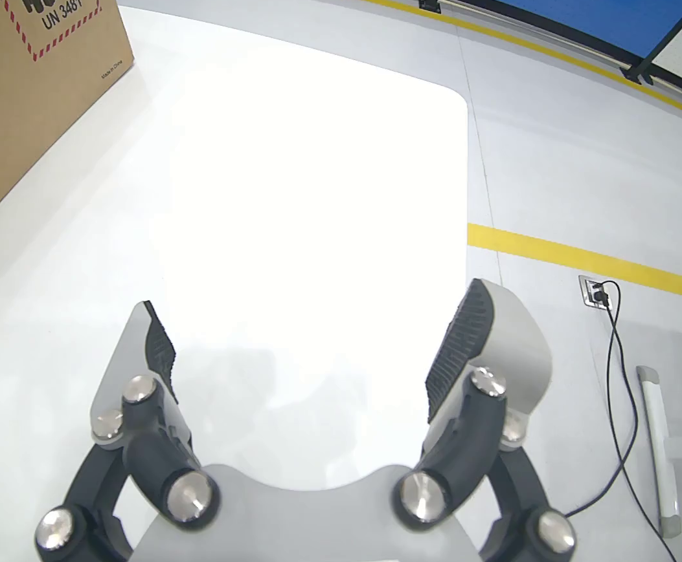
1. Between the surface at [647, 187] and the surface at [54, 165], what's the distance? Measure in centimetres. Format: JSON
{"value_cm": 191}
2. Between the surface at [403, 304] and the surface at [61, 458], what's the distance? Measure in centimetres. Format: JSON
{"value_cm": 26}
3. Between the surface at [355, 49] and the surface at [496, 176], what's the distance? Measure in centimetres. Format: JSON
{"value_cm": 83}
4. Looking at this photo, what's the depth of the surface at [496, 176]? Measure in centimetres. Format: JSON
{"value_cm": 116}
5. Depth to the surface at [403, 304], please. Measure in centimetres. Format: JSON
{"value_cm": 27}
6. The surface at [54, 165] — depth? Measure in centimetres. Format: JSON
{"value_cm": 24}
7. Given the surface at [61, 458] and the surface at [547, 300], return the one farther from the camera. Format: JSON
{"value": "surface at [547, 300]"}
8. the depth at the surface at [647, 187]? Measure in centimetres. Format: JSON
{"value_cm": 129}
